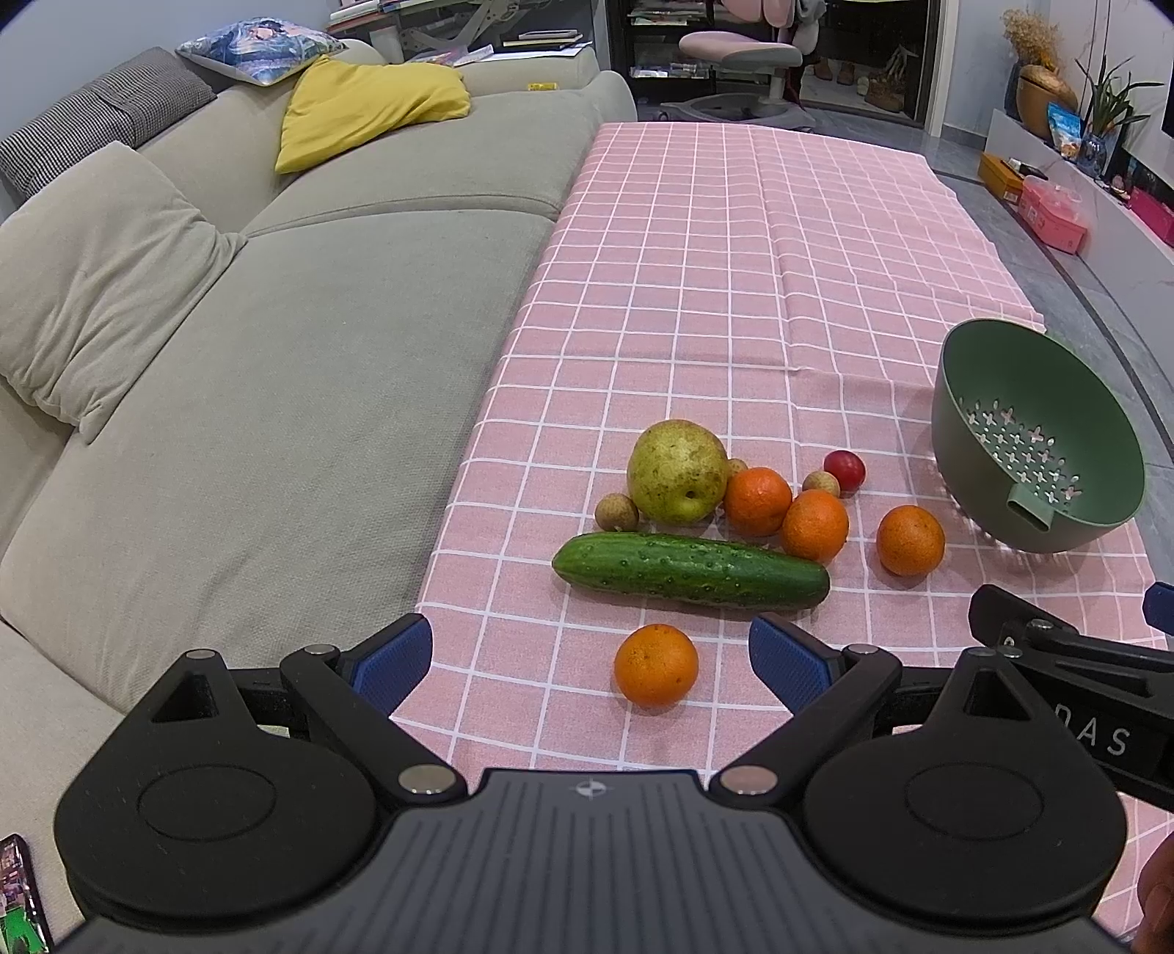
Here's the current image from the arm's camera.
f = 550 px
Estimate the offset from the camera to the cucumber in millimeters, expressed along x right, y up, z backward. 31, -42, -300
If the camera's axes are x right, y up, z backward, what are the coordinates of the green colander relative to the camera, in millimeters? 387, 32, -356
